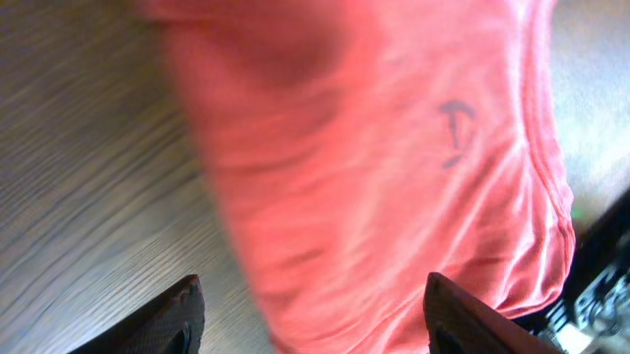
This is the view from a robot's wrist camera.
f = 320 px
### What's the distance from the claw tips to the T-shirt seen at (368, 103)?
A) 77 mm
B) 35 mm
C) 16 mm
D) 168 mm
A

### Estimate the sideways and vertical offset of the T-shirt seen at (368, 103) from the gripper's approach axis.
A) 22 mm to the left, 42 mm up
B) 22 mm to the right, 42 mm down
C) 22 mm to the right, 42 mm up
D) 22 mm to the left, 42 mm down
C

